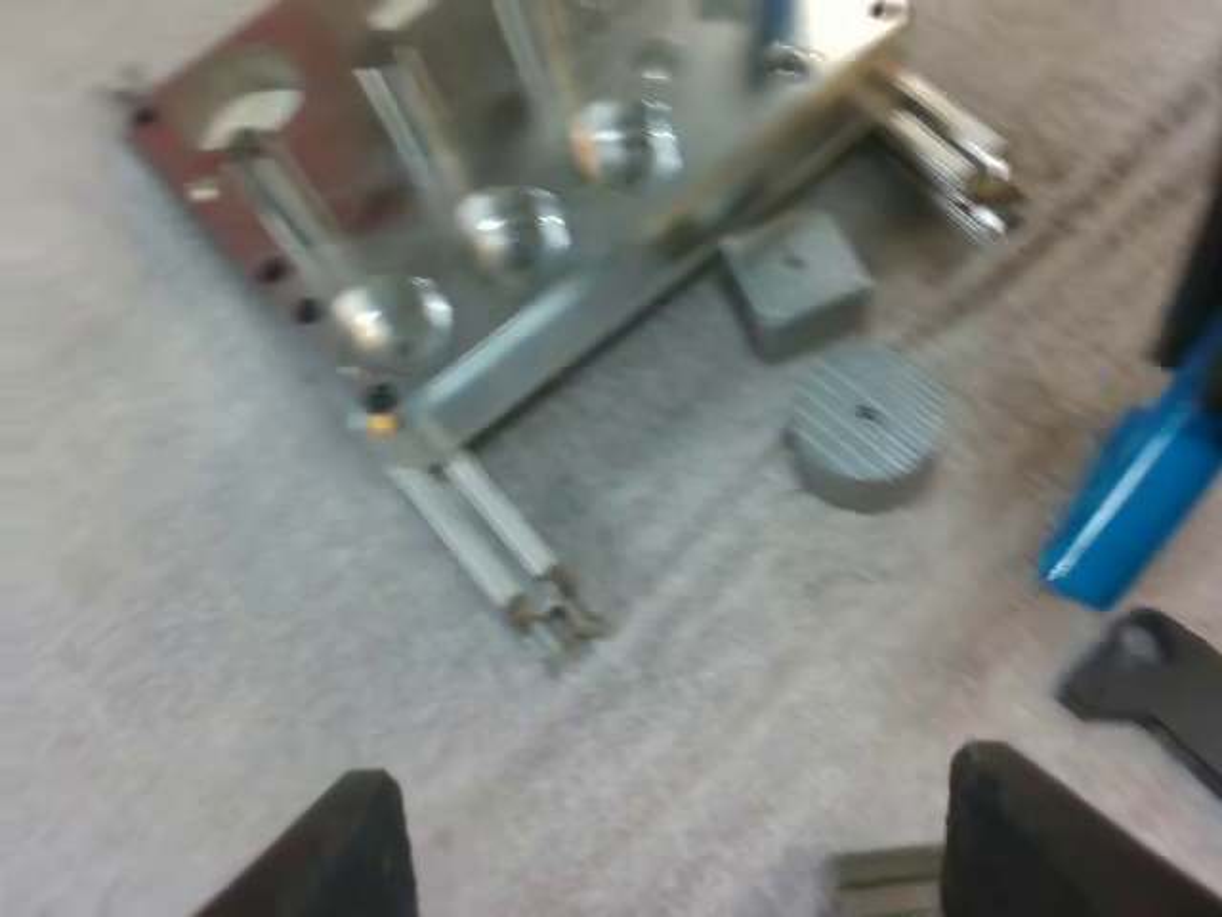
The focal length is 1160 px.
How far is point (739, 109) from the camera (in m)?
0.402
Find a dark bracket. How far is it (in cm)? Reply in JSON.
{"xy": [1152, 677], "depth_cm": 35.6}
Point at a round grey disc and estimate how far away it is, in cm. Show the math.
Pixel: (867, 421)
Edges: (848, 507), (883, 350)
Size in pixels = sqrt((883 - 848)^2 + (507 - 350)^2) = 161 px
True size: about 5.4 cm
Depth = focal length * true size / size in pixels = 1160 * 5.4 / 161 = 38.9 cm
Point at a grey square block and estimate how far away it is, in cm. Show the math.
Pixel: (804, 287)
Edges: (780, 220), (823, 345)
Size in pixels = sqrt((823 - 780)^2 + (345 - 220)^2) = 132 px
True size: about 4.7 cm
Depth = focal length * true size / size in pixels = 1160 * 4.7 / 132 = 41.3 cm
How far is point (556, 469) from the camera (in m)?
0.425
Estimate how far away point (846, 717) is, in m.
0.376
